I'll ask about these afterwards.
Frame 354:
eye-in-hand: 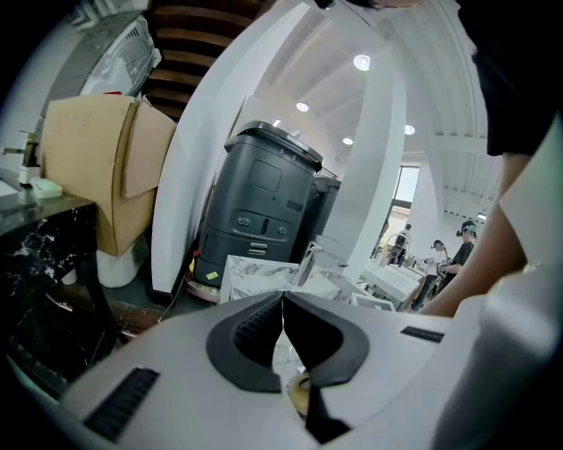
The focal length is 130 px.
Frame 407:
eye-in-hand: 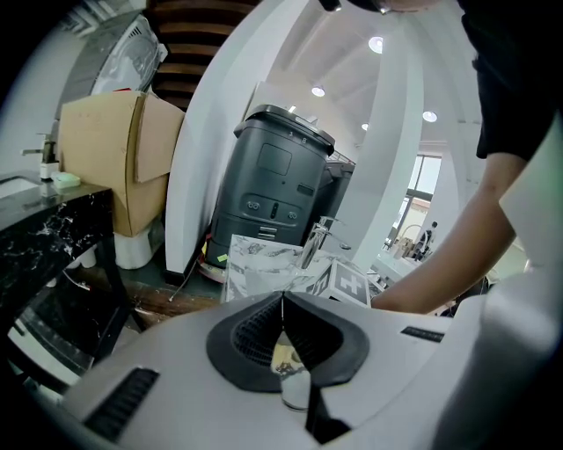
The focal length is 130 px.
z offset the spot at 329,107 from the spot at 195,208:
3.24 m.
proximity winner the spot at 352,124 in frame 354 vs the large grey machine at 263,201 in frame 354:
The large grey machine at 263,201 in frame 354.
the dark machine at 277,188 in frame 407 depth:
0.66 m.
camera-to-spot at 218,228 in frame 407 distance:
0.68 m.
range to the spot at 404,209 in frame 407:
4.27 m.
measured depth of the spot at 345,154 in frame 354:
5.16 m.
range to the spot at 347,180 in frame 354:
0.70 m.
